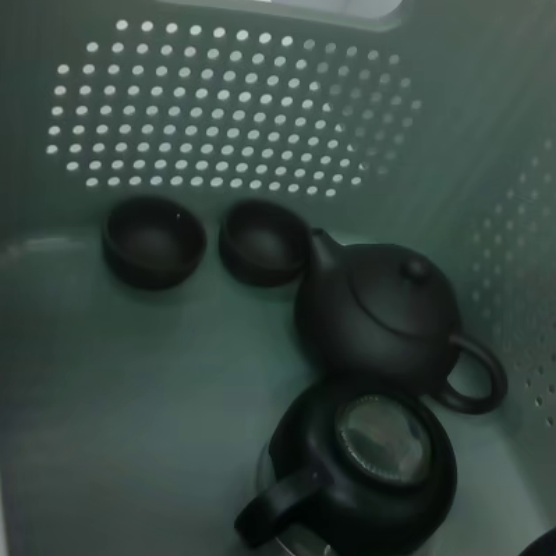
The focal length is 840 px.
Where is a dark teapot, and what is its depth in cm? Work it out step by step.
Position in the image: (376, 312)
Edges: (299, 291), (478, 343)
Span in pixels = sqrt((478 - 299)**2 + (343 - 291)**2) = 186 px
Real span ~ 8.8 cm
Distance = focal length * real span / span in pixels = 840 * 8.8 / 186 = 39.7 cm
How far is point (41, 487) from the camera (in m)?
0.33
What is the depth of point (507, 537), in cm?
37.5
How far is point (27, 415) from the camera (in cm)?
34.3
